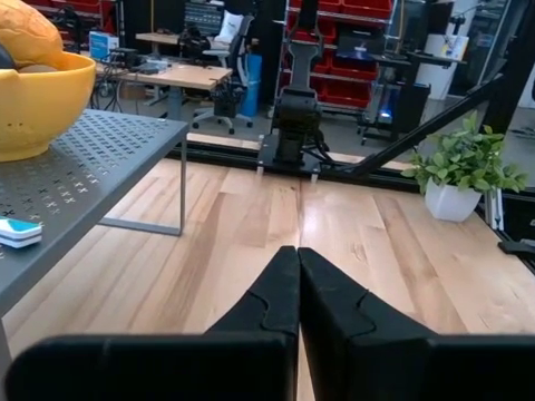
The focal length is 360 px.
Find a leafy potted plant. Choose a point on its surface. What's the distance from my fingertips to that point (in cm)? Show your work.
Where the fingertips would meet: at (298, 267), depth: about 11.0 cm
Leafy potted plant: at (460, 172), depth: about 55.8 cm
Ahead = object depth - fingertip depth = 55.8 - 11.0 = 44.8 cm
Right of the fingertips: about 29.5 cm
Down from the fingertips: about -6.9 cm
Distance = sqrt(ahead^2 + right^2 + down^2) = sqrt(44.8^2 + 29.5^2 + (-6.9)^2) = 54.1 cm
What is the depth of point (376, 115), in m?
4.182
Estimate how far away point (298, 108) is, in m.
0.654
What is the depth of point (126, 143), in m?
0.338
